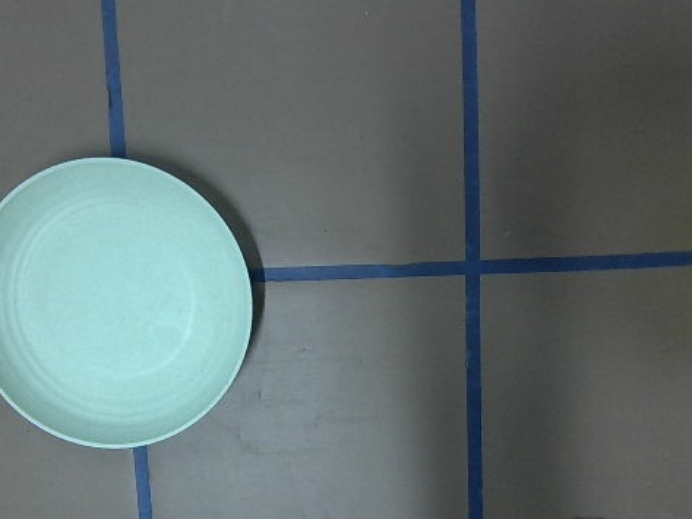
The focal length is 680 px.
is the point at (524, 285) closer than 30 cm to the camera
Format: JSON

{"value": false}

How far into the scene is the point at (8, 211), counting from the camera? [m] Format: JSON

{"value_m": 0.449}

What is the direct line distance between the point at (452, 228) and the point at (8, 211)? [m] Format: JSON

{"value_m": 0.303}

